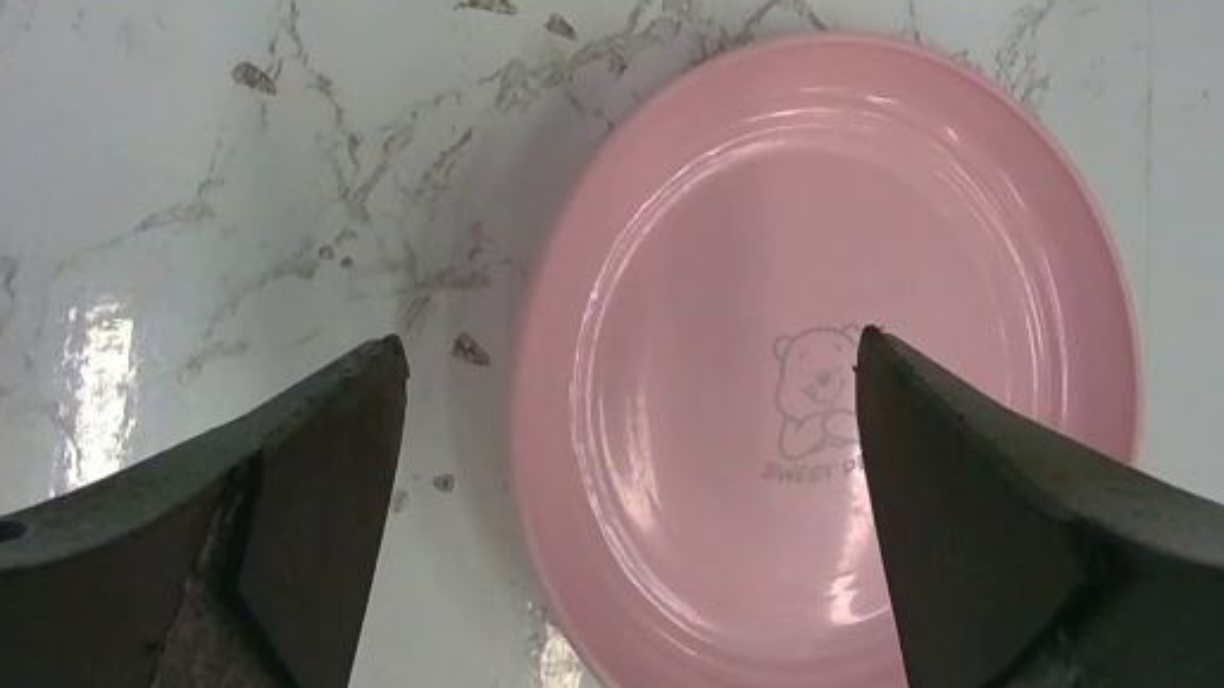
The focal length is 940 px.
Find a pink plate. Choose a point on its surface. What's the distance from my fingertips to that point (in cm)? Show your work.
Where the fingertips would meet: pixel (626, 361), depth ≈ 14.9 cm
Pink plate: pixel (817, 186), depth ≈ 27.8 cm
Forward = object depth - fingertip depth = 27.8 - 14.9 = 12.9 cm
Right of the fingertips ≈ 5.6 cm
Down from the fingertips ≈ -3.6 cm
Total distance = √(forward² + right² + down²) = √(12.9² + 5.6² + (-3.6)²) = 14.5 cm
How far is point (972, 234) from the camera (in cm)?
29.7
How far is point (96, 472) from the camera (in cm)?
20.7
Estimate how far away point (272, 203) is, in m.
0.22
